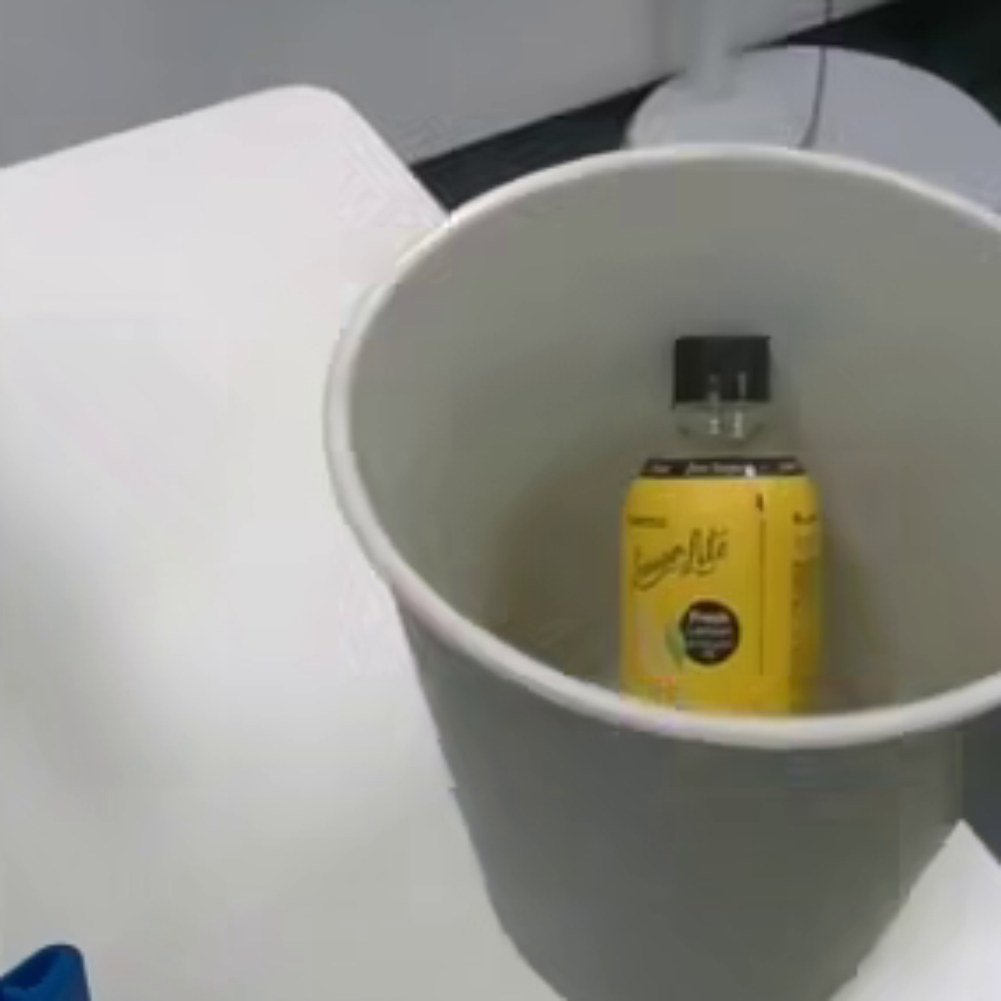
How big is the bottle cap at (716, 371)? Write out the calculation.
Real size ≈ 2.9 cm
Edges: (673, 371), (768, 371)
Size in pixels = 768 - 673 = 95 px
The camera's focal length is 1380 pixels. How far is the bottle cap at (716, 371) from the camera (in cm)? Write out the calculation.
Distance = focal length × real size / size in pixels = 1380 × 2.9 / 95 = 42.1 cm
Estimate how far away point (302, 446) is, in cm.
64.4
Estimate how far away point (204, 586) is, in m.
0.590
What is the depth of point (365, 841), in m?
0.514
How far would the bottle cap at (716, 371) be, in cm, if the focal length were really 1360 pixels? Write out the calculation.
Distance = focal length × real size / size in pixels = 1360 × 2.9 / 95 = 41.5 cm
